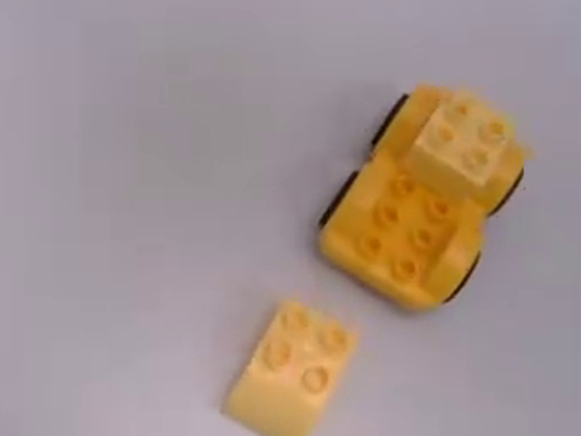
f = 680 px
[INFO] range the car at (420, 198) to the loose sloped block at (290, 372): 4 in.
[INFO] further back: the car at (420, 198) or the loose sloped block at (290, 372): The car.
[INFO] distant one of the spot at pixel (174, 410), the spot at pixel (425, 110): The spot at pixel (425, 110).
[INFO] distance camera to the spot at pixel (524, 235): 12 in.
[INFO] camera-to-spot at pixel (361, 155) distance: 12 in.
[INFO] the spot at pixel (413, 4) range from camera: 14 in.
